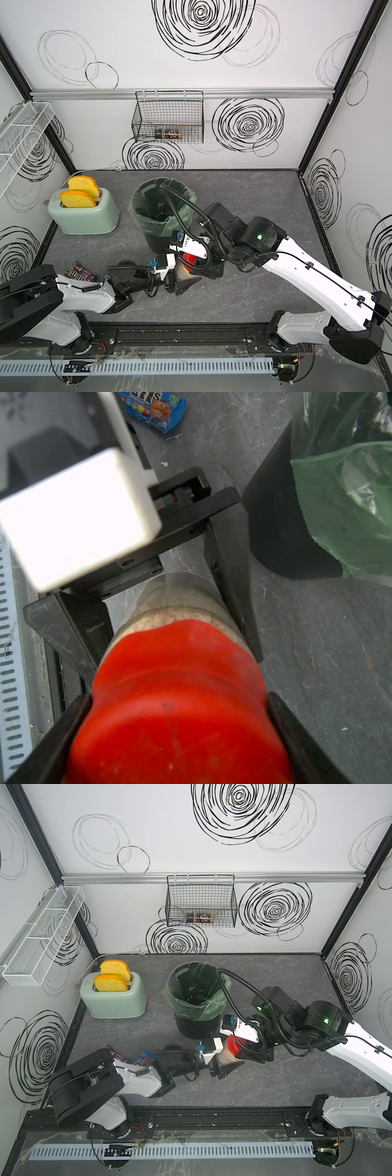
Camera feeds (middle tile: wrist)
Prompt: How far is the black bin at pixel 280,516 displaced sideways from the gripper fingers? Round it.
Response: right: 4 inches

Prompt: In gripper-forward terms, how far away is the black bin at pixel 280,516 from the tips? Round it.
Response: 7 inches

